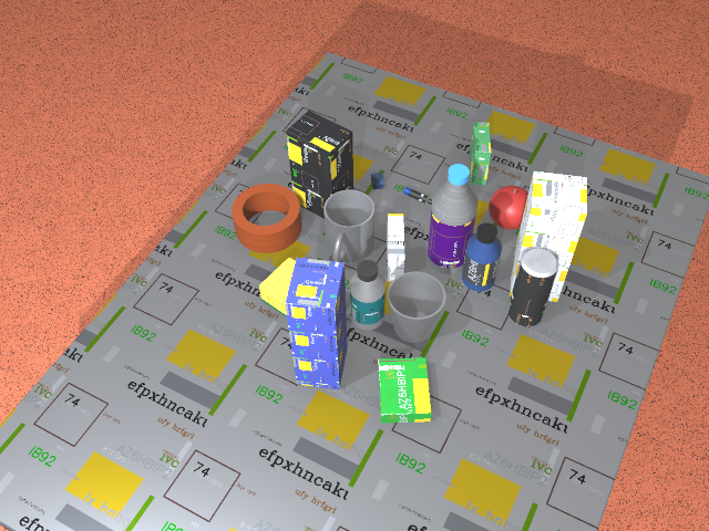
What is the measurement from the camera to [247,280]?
124.4 cm

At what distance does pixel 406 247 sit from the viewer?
4.202 feet

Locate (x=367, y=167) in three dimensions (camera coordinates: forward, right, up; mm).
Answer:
(1394, 23, 175)

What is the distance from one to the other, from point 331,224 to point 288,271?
0.099 meters

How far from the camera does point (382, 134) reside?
1446 mm

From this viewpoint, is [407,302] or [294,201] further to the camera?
[294,201]

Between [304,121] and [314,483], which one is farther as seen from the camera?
[304,121]

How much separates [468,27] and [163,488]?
2187 mm

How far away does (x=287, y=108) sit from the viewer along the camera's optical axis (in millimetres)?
1492

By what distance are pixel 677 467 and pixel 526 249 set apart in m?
0.936

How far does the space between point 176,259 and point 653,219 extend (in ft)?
2.608

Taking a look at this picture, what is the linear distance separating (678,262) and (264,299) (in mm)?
665

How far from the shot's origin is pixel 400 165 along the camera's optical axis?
139.6 centimetres

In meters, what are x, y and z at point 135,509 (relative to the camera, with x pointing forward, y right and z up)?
(1.019, -0.286, -0.319)

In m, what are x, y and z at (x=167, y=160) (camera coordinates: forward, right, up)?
(2.386, -0.571, 0.320)

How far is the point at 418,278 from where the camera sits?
1.151 metres

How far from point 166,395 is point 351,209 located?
41.5cm

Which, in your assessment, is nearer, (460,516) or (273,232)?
(460,516)

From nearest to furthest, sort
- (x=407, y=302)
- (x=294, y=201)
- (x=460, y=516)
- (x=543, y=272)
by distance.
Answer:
(x=460, y=516) → (x=543, y=272) → (x=407, y=302) → (x=294, y=201)

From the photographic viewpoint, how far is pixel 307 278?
3.241 ft

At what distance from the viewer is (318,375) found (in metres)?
1.097

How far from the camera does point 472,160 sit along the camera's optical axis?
4.407 ft

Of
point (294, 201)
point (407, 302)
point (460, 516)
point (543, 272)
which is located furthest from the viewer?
point (294, 201)
